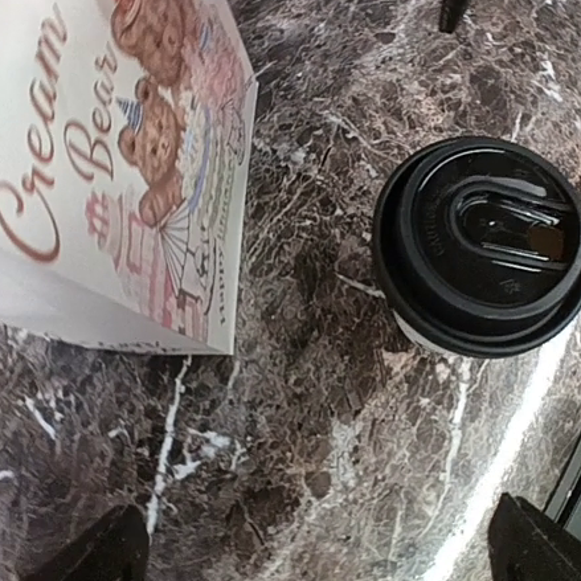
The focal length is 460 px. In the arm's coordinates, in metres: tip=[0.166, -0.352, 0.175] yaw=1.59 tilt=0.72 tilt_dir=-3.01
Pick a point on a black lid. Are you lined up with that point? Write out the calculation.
Black lid: pixel (483, 249)
Going straight down, the gripper lands at: (349, 468)
Offset right in the image: about 0.054 m
Offset up in the image: about 0.080 m
Image right, in the arm's axes = (cos(yaw), sin(yaw)) = (cos(1.59), sin(1.59)) = (-0.019, 1.000)
Image up, in the arm's axes = (-sin(yaw), cos(yaw)) = (-1.000, -0.019)
Move = offset right * image right + offset up * image up = 0.054 * (-0.019, 1.000) + 0.080 * (-1.000, -0.019) = (-0.081, 0.052) m
New position = tip + move = (0.166, -0.352) + (-0.081, 0.052) = (0.085, -0.300) m
Length of the move = sqrt((-0.081)^2 + 0.052^2) = 0.096 m
Lined up (within 0.02 m)? 0.096 >= 0.02, so no
